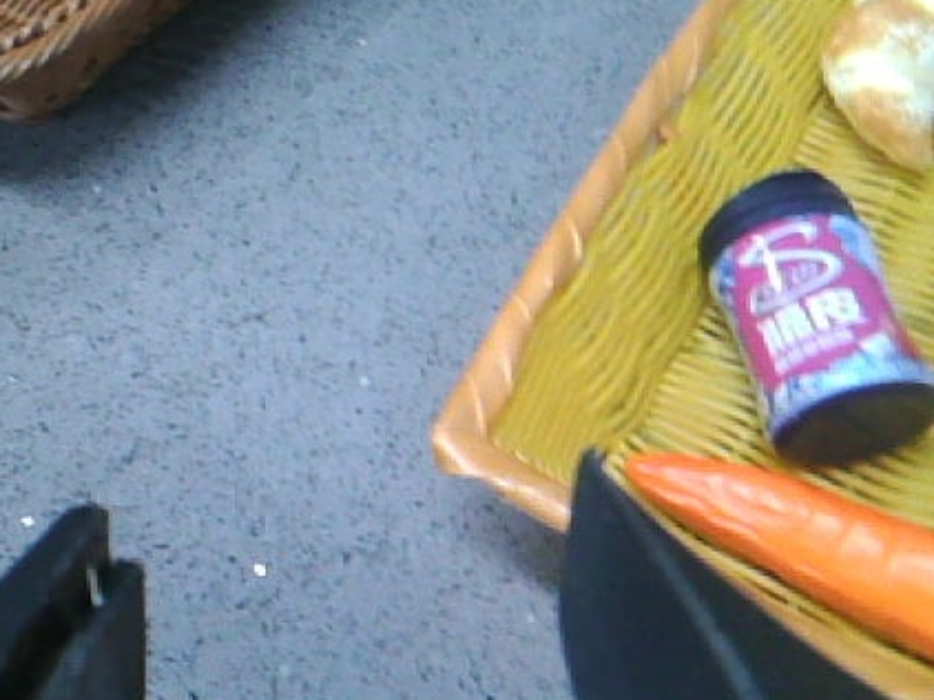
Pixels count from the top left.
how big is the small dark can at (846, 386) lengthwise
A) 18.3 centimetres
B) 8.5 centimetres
B)
